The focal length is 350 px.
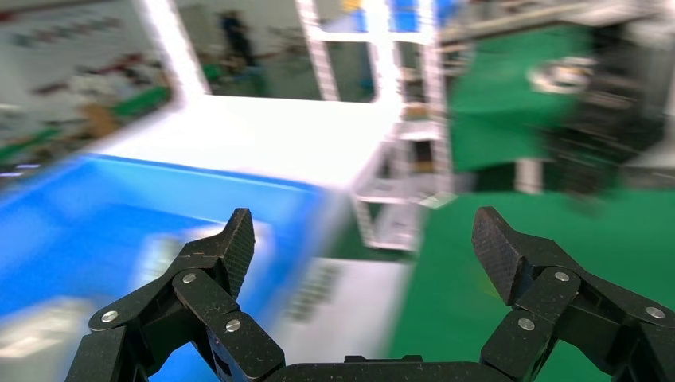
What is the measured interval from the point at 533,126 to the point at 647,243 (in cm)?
75.7

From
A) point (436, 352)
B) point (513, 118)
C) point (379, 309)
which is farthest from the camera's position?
point (513, 118)

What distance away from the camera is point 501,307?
541mm

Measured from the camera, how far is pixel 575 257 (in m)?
0.578

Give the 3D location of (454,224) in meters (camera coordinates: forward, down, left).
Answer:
(0.728, 0.062, -0.243)

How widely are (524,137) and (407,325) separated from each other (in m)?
0.990

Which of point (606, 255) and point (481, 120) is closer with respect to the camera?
point (606, 255)

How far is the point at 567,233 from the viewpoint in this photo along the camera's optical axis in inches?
24.61

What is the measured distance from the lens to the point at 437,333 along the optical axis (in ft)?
1.765

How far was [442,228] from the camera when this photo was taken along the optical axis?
72.8 centimetres

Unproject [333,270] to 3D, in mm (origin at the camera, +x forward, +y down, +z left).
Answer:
(878, 192, 11)

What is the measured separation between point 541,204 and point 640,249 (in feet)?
0.582

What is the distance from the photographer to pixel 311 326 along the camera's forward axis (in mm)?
756

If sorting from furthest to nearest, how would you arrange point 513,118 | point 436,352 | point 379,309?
point 513,118
point 379,309
point 436,352

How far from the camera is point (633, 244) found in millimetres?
568

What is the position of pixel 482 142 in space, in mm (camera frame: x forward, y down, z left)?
(1308, -202, -547)

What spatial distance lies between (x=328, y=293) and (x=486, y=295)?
0.374 meters

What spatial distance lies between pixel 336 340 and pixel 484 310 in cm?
31.0

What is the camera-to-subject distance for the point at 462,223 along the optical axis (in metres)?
0.724

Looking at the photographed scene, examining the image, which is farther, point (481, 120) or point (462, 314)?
point (481, 120)

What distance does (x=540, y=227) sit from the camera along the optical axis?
655 millimetres

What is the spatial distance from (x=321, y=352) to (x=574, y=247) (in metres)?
0.509

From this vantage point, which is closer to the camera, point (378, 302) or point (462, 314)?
point (462, 314)
